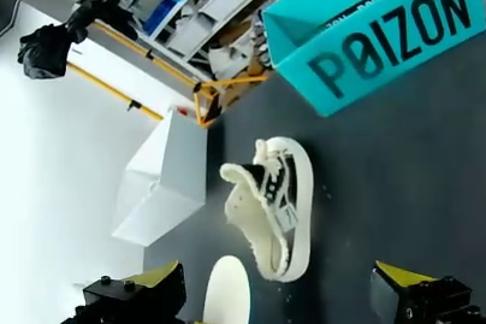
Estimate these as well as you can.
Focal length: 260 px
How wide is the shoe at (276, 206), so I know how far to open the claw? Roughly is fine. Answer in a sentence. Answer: The span of the shoe at (276, 206) from edge to edge is 14 centimetres.
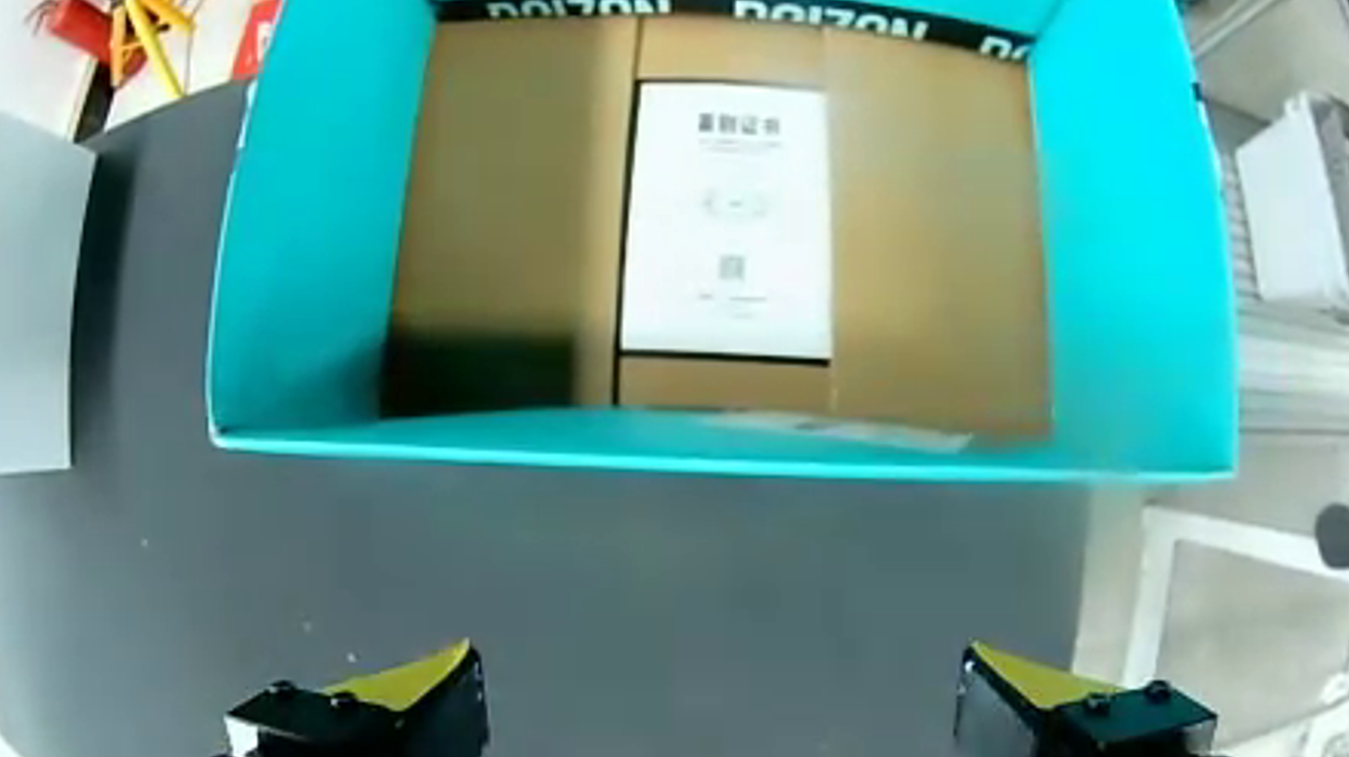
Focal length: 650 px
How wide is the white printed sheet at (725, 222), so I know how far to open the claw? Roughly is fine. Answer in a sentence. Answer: The span of the white printed sheet at (725, 222) from edge to edge is 11 centimetres.
